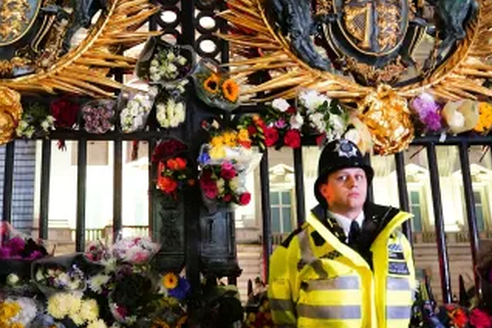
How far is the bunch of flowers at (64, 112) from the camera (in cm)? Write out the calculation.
Endpoints: (64, 96), (64, 129)
Actual span: about 26.4 cm
Apparent span = 129 - 96 = 33 px
Focal length: about 660 px
Depth = focal length * actual span / apparent span = 660 * 26.4 / 33 = 528.0 cm
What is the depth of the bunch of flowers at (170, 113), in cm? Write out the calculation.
Endpoints: (155, 113), (185, 113)
Actual span: about 24.3 cm
Apparent span = 185 - 155 = 30 px
Depth = focal length * actual span / apparent span = 660 * 24.3 / 30 = 534.6 cm
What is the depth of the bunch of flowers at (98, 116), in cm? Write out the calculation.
Endpoints: (81, 117), (116, 117)
Actual span: about 27.3 cm
Apparent span = 116 - 81 = 35 px
Depth = focal length * actual span / apparent span = 660 * 27.3 / 35 = 514.8 cm
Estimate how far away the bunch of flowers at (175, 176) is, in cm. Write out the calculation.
Endpoints: (155, 177), (195, 177)
Actual span: about 30.4 cm
Apparent span = 195 - 155 = 40 px
Depth = focal length * actual span / apparent span = 660 * 30.4 / 40 = 501.6 cm
